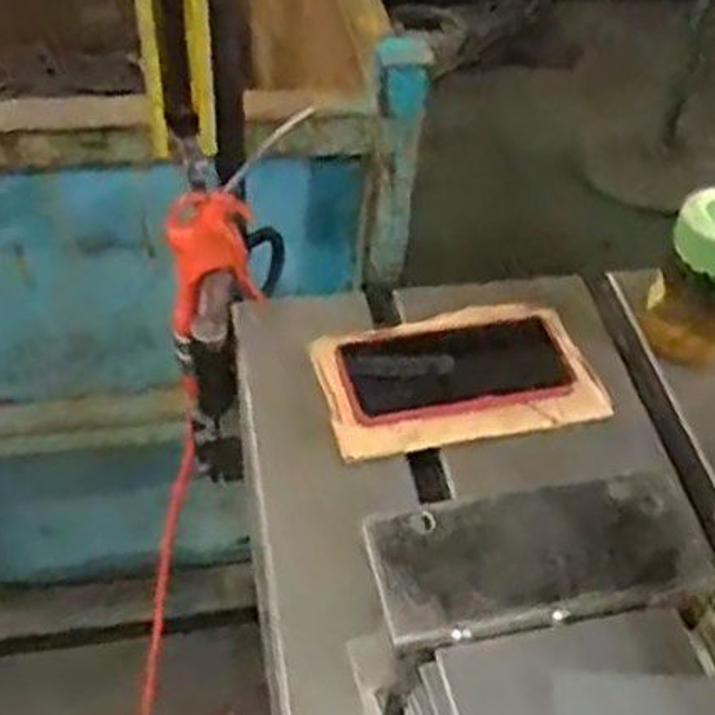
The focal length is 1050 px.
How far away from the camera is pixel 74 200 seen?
1.120 metres

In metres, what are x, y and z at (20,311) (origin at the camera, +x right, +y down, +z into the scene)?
(-0.396, -0.054, 1.217)

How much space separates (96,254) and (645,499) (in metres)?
0.792

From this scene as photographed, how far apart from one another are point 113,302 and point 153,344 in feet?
0.238

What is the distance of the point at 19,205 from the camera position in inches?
43.87

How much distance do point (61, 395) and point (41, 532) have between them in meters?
0.298

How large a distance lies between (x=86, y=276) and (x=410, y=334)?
535 mm

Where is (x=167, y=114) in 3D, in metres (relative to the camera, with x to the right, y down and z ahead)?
(-0.143, -0.182, 0.778)

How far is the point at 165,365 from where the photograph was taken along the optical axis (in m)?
1.266

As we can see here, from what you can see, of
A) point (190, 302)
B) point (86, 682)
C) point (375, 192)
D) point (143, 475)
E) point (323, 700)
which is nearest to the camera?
point (190, 302)

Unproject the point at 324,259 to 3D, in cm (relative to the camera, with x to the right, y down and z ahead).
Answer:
(-3.6, -10.8, 115.0)

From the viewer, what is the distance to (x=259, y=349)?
0.855 m

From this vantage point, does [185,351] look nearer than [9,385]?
Yes

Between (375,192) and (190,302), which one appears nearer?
(190,302)

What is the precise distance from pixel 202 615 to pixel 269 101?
36.43 inches

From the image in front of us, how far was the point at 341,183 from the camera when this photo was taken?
108.7 cm

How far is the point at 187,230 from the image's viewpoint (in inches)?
32.37

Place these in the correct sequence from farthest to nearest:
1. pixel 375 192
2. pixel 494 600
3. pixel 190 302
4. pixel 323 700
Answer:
pixel 323 700
pixel 375 192
pixel 190 302
pixel 494 600

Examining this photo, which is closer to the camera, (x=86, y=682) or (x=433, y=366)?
(x=433, y=366)

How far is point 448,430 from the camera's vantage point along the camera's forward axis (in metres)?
0.732

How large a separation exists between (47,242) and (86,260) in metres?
0.048

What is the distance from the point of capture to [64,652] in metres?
1.662

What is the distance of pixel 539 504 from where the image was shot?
54.5 cm
